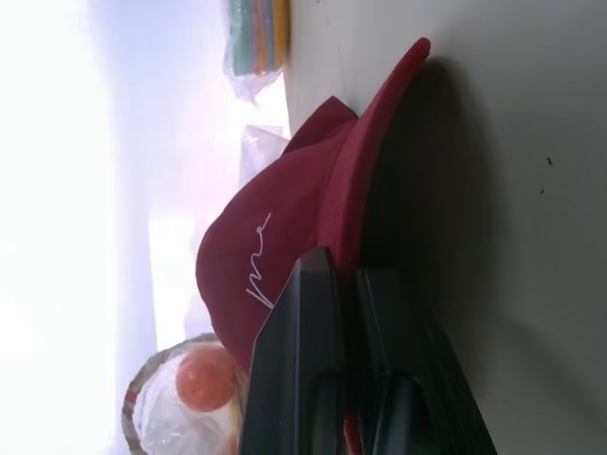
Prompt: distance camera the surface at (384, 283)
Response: 7.4 centimeters

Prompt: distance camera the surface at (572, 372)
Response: 7.3 centimeters

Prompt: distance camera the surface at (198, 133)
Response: 62.9 centimeters

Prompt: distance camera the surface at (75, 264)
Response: 66.2 centimeters

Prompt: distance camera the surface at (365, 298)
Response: 7.2 centimeters

